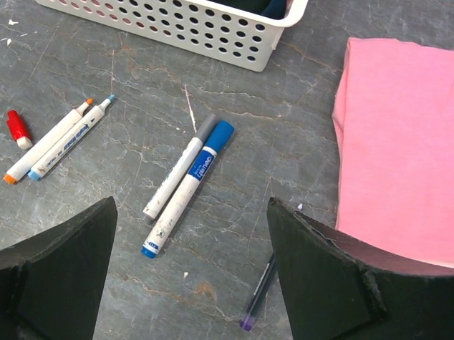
The gripper's remaining advance to be level with the pink cloth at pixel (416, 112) is 13.4 centimeters.
The separation between the fingertips and the pen at pixel (155, 205) measures 13.3 centimeters.
To line the gripper up with the blue-capped marker at pixel (220, 136), it needs to move 2.6 centimeters right.
Aligning the TCP with the pink cloth requires a shift to the right.
